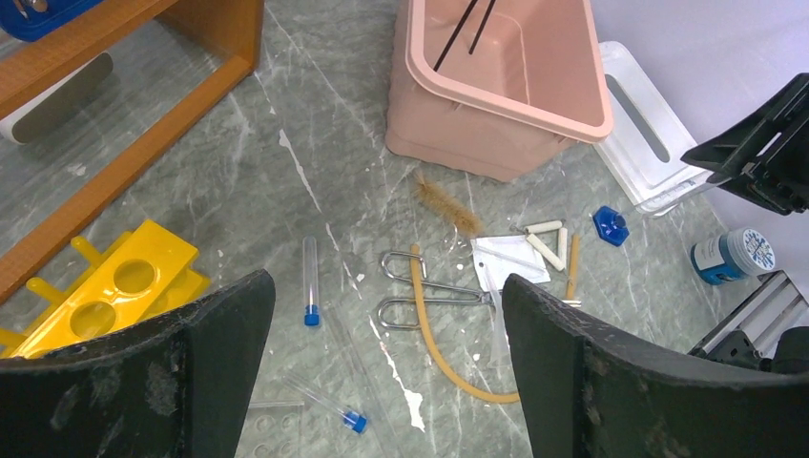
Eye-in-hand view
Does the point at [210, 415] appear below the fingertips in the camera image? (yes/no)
yes
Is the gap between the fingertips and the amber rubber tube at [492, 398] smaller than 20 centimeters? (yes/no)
no
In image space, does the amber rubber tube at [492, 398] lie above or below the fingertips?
below
